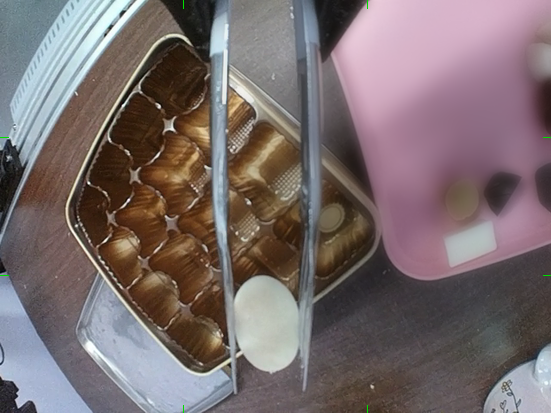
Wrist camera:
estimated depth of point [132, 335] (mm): 278
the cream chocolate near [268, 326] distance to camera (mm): 101
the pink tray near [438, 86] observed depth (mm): 161
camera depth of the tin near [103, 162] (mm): 197
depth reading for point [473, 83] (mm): 152
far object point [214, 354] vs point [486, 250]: point [214, 354]
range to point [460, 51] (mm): 151
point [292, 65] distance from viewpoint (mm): 191
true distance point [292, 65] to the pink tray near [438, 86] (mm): 103
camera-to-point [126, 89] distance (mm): 170
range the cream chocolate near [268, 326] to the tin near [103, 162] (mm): 176
